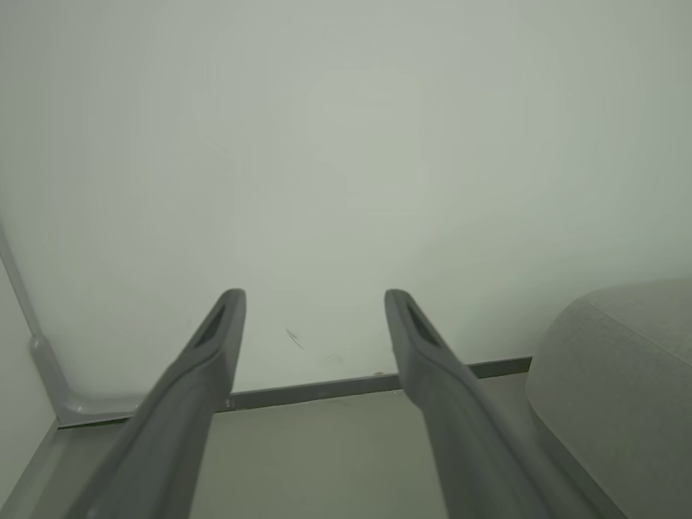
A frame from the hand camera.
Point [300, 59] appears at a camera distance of 56.4 centimeters.
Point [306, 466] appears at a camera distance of 65.6 centimeters.
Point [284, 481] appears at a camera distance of 62.6 centimeters.
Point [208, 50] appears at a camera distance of 53.5 centimeters.
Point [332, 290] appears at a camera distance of 73.1 centimeters.
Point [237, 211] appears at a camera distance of 63.4 centimeters.
